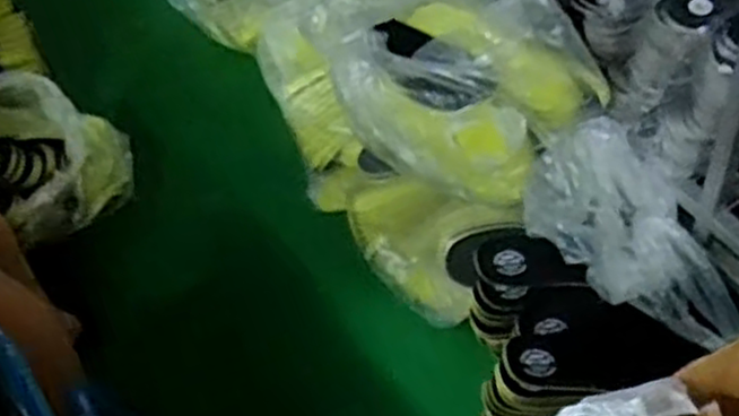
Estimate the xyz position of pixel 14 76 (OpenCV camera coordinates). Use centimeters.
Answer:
(-52.9, -19.4, 135.8)

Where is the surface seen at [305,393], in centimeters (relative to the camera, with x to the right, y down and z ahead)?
(-9.1, 26.9, 122.0)

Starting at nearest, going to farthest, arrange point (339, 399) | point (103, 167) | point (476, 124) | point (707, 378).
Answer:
point (707, 378) < point (476, 124) < point (339, 399) < point (103, 167)

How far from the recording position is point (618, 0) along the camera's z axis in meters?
1.08

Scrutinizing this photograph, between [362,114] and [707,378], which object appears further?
[362,114]

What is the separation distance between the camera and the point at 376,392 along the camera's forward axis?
1197 millimetres

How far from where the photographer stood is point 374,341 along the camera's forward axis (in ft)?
4.00

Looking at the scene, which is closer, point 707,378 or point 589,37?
point 707,378

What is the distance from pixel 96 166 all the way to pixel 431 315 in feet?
1.81

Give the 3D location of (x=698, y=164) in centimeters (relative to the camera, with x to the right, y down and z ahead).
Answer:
(40.9, -5.5, 102.0)

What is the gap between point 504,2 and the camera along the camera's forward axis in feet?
3.37

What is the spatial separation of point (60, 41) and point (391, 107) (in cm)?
92.2

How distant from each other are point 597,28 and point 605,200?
237 mm

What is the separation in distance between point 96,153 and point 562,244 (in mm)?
739

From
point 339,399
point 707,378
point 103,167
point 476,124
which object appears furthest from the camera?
point 103,167

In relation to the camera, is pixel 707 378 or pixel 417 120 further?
pixel 417 120

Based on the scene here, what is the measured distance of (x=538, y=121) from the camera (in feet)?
3.41

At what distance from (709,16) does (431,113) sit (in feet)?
1.15

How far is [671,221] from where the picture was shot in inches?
39.70

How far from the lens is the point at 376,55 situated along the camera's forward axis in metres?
1.08

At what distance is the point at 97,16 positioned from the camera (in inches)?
70.20

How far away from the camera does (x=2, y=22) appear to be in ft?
4.70

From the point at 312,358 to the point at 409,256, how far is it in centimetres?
21.6
